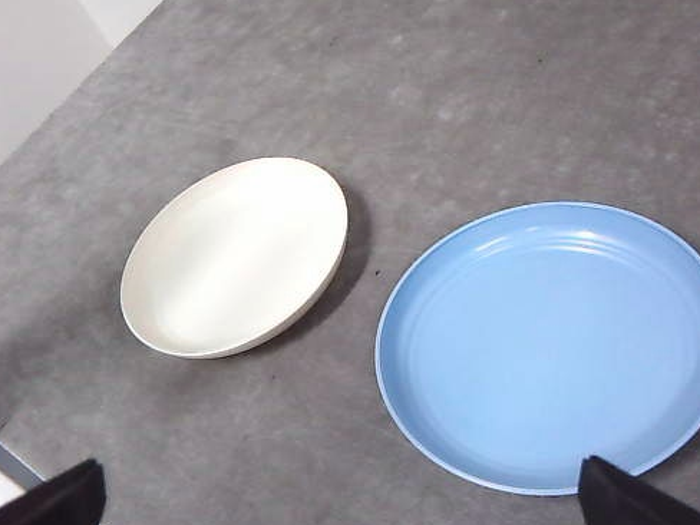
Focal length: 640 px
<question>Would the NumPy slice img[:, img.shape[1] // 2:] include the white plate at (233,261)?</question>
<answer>no</answer>
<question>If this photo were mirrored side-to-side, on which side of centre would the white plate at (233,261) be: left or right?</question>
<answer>right</answer>
